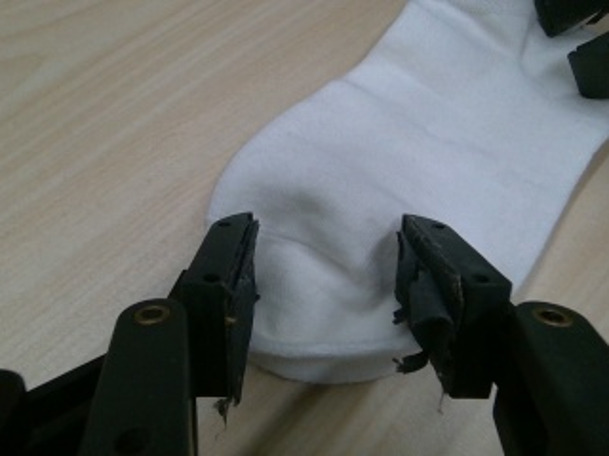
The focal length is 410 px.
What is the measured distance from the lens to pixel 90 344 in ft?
0.335

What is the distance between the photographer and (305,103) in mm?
130

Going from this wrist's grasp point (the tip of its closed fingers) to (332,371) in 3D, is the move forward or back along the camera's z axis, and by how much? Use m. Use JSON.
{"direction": "back", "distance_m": 0.021}

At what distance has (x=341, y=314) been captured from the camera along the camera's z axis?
0.094m

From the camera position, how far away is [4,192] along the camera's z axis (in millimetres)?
119

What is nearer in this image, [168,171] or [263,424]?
[263,424]

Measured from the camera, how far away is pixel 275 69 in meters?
0.152

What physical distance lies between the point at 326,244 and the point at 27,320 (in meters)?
0.079

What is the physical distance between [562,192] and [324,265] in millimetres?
83

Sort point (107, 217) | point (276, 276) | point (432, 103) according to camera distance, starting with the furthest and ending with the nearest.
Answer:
point (432, 103) → point (107, 217) → point (276, 276)

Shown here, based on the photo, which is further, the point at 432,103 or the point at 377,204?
the point at 432,103

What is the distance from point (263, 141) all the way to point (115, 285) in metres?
0.057

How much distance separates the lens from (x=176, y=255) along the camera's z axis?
115 millimetres

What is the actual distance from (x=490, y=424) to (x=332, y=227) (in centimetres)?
6.3

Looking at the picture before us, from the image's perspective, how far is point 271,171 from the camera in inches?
4.28

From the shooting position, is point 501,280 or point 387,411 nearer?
point 501,280

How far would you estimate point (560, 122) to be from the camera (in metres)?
0.146

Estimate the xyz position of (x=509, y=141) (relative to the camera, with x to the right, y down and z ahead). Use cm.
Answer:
(6.5, -2.8, 13.3)

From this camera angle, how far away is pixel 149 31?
155 millimetres

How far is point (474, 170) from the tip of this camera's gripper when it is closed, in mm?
52

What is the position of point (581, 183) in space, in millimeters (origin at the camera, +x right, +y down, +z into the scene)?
(93, -15, 141)

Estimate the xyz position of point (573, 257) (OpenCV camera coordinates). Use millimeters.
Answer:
(82, 9, 128)

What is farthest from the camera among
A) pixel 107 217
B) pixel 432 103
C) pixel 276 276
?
pixel 432 103

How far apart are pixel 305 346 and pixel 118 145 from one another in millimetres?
89

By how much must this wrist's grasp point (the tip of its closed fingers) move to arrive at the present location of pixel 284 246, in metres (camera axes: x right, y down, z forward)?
(-0.011, -0.003, -0.013)

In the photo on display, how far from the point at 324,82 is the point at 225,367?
11.4cm

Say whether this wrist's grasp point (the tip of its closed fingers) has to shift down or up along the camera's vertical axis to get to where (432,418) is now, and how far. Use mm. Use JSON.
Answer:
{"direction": "down", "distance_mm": 40}
